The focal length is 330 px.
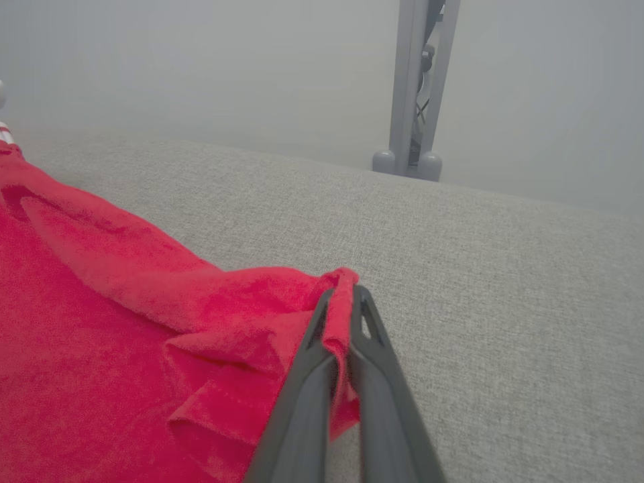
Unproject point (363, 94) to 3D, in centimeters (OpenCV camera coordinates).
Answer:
(6.2, -22.4, 51.9)

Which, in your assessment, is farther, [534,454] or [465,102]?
[465,102]

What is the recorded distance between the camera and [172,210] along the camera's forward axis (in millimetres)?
247

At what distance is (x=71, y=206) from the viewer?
192 mm

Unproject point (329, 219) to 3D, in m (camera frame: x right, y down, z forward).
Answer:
(0.005, -0.016, 0.234)

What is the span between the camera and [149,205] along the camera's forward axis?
25.3 cm

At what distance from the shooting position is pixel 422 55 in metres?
0.47

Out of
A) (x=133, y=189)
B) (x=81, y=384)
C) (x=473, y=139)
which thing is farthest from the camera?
(x=473, y=139)

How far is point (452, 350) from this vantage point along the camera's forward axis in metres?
0.15

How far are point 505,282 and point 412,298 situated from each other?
0.06 m

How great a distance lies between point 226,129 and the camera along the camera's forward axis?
2.113ft

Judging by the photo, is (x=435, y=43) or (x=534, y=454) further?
(x=435, y=43)

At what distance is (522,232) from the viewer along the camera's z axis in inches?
8.67

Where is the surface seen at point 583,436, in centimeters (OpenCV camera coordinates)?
(10.6, 7.9, 12.0)

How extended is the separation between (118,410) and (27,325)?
81 millimetres

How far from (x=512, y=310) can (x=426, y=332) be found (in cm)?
5.1

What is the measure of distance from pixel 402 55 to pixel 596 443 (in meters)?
0.49

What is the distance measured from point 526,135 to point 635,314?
38.4cm

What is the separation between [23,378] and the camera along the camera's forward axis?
149 millimetres

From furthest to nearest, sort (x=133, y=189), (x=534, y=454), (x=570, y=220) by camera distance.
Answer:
1. (x=133, y=189)
2. (x=570, y=220)
3. (x=534, y=454)

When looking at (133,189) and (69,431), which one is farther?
(133,189)

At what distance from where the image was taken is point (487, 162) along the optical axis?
51.7cm

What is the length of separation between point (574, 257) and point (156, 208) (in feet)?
0.94
